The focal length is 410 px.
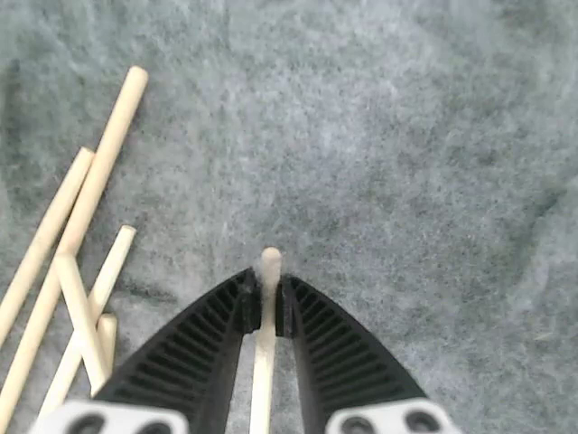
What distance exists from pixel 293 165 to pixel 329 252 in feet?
0.10

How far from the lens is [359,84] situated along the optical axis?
4.88 inches

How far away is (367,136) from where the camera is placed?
12.6 centimetres

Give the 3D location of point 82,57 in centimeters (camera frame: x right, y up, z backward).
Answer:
(-6.3, 4.9, -12.9)

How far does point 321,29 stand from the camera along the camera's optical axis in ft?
0.40

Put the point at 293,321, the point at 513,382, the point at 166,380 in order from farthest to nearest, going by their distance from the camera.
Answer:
the point at 513,382 → the point at 293,321 → the point at 166,380

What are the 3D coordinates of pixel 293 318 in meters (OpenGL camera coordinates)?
(0.002, -0.029, -0.111)

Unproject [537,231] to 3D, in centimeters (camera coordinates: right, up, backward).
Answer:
(7.6, -0.6, -12.4)

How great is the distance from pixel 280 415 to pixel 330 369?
0.06 m

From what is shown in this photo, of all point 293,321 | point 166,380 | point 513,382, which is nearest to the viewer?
point 166,380

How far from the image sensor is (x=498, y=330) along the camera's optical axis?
12.9 cm

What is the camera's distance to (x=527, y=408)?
13.1 cm

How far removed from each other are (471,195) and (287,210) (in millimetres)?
57

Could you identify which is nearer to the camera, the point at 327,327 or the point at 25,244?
the point at 327,327

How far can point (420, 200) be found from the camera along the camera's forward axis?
0.13 m

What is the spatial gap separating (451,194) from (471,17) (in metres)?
0.05

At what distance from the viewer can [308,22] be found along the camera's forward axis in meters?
0.12

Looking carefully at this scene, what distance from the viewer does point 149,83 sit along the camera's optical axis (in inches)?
5.07

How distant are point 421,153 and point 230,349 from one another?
0.260 feet

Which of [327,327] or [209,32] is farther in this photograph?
[209,32]

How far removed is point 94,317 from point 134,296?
14mm

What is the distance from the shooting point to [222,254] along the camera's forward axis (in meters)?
0.14
